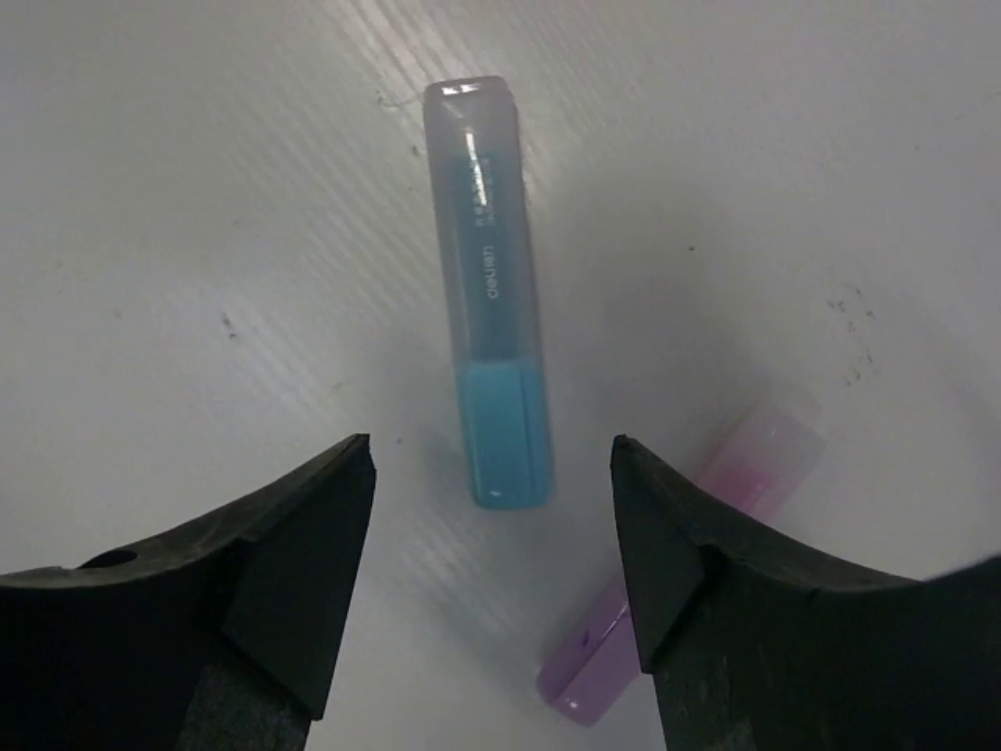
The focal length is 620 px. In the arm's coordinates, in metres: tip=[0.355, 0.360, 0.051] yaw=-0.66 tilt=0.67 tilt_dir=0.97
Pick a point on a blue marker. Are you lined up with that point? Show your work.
Blue marker: pixel (471, 116)
Spot straight below the gripper: (496, 426)
Error right in the picture ≈ -0.007 m
Error up in the picture ≈ 0.082 m
Picture right, in the arm's axes = (cos(yaw), sin(yaw)) = (cos(-0.66), sin(-0.66)) = (0.790, -0.613)
Picture up, in the arm's axes = (-sin(yaw), cos(yaw)) = (0.613, 0.790)
Move = error right × picture right + error up × picture up = -0.007 × (0.790, -0.613) + 0.082 × (0.613, 0.790) = (0.045, 0.069) m
Goal = tip + move = (0.355, 0.360) + (0.045, 0.069) = (0.400, 0.429) m
Distance to move = √(0.045² + 0.069²) = 0.082 m
Lined up (within 0.02 m)? 0.082 ≥ 0.02, so no
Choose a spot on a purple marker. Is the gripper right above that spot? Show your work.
Purple marker: pixel (759, 465)
Spot straight below the gripper: (496, 426)
Error right in the picture ≈ 0.076 m
Error up in the picture ≈ -0.015 m
Picture right, in the arm's axes = (cos(yaw), sin(yaw)) = (cos(-0.66), sin(-0.66)) = (0.790, -0.613)
Picture up, in the arm's axes = (-sin(yaw), cos(yaw)) = (0.613, 0.790)
Move = error right × picture right + error up × picture up = 0.076 × (0.790, -0.613) + (-0.015) × (0.613, 0.790) = (0.051, -0.058) m
Goal = tip + move = (0.355, 0.360) + (0.051, -0.058) = (0.406, 0.302) m
Distance to move = √(0.051² + (-0.058)²) = 0.077 m
Lined up (within 0.02 m)? 0.077 ≥ 0.02, so no
